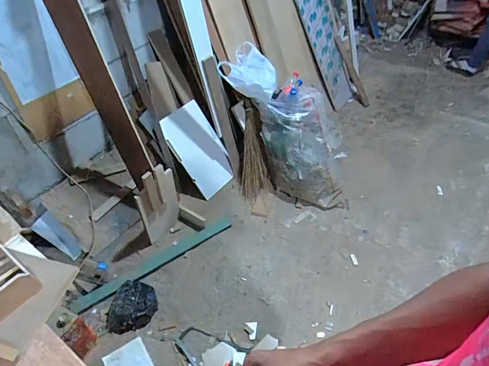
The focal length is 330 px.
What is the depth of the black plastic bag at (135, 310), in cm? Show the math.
Edges: (131, 280), (131, 331)
Physical size ≈ 22.4 cm
Size in the image = 331 - 280 = 51 px
Distance = focal length × physical size / size in the image = 330 × 22.4 / 51 = 144.9 cm
